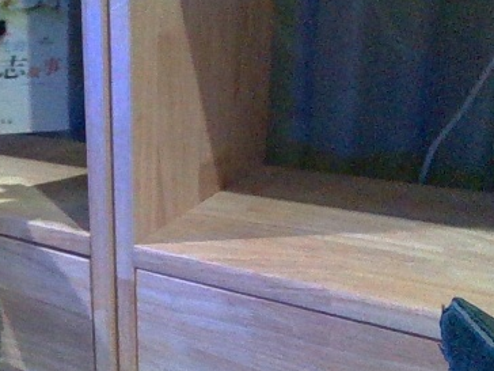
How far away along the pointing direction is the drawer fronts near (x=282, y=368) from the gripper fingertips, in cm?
19.3cm.
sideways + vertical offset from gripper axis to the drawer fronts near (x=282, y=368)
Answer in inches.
Right: 2.7in, down: 8.9in.
